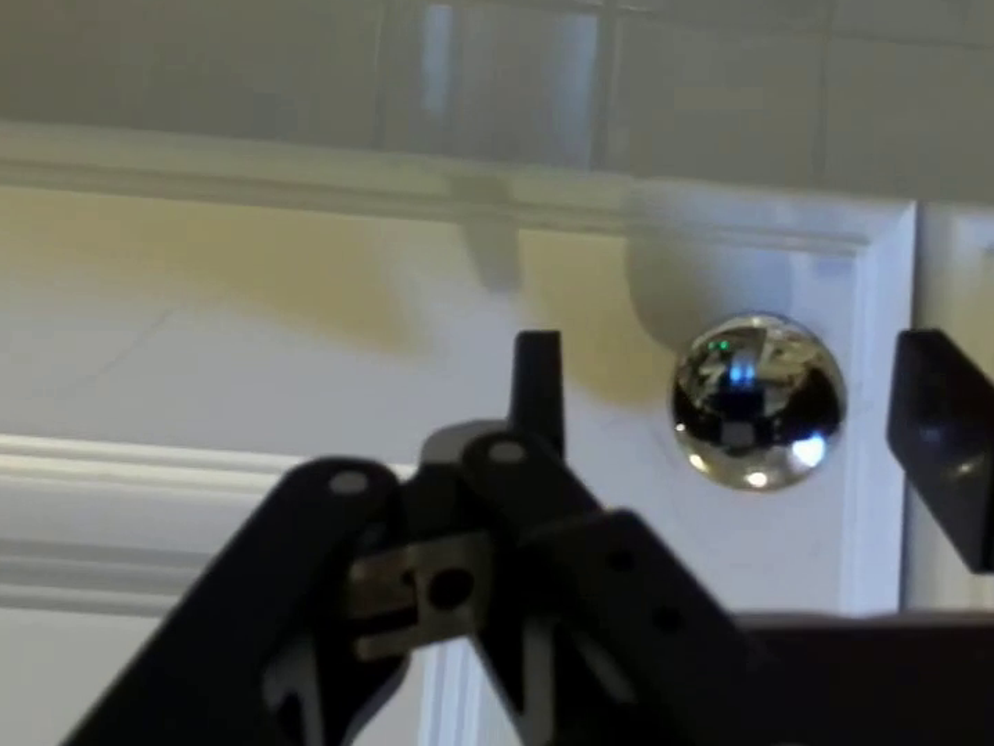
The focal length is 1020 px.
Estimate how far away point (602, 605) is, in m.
0.088
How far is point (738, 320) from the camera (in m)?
0.195
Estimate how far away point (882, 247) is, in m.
0.206
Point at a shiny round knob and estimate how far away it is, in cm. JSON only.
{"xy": [759, 393], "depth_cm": 19.1}
